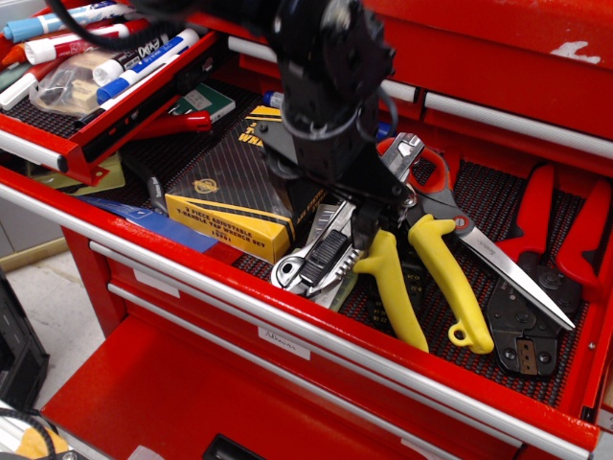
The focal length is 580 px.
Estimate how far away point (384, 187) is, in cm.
31.4
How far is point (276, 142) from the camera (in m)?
0.34
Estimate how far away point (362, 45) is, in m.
0.25
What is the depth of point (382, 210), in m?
0.33
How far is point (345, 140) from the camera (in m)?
0.30
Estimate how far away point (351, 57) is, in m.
0.26
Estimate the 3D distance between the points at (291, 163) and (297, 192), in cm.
3.0
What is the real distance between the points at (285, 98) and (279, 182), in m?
0.07
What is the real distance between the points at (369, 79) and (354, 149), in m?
0.06
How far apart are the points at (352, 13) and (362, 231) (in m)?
0.14
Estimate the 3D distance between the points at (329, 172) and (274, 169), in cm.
4.5
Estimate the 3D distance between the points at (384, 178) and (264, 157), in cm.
8.7
